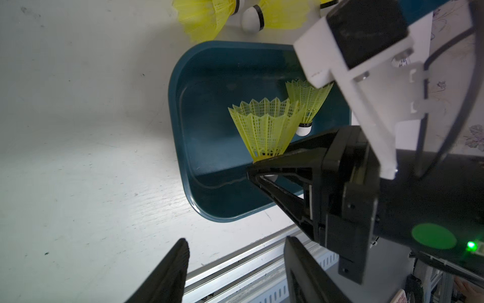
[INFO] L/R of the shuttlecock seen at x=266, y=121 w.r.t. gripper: right
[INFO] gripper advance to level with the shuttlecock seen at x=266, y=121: 8 cm
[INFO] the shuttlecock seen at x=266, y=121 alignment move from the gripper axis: right by 2 cm, then up by 4 cm
